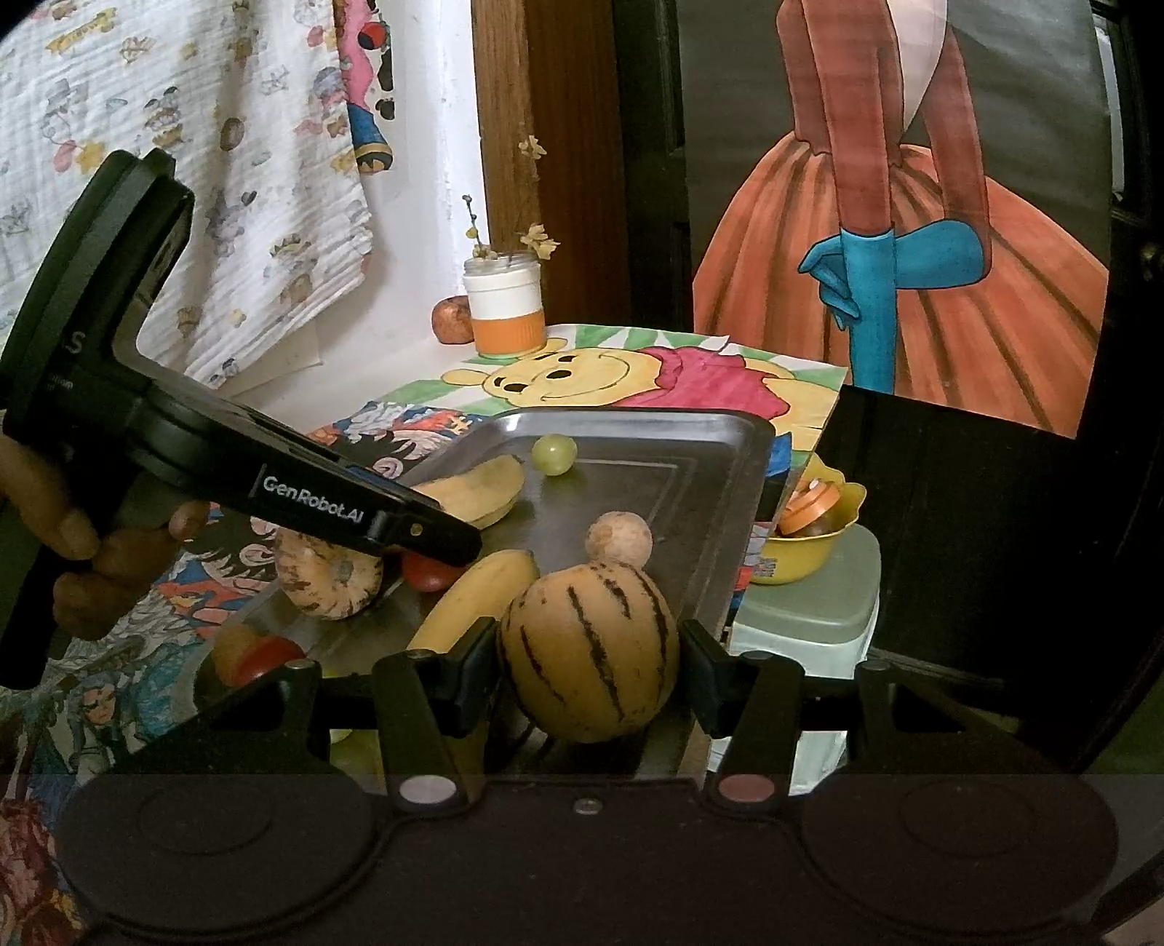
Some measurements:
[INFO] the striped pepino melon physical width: 0.041 m
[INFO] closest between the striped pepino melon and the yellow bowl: the striped pepino melon
